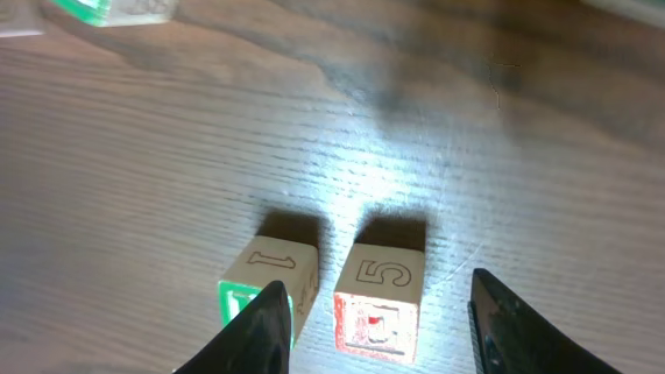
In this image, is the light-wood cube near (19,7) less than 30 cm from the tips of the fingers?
Yes

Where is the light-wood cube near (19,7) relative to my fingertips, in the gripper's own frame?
Left 12.8 cm, then up 6.8 cm, then forward 7.7 cm

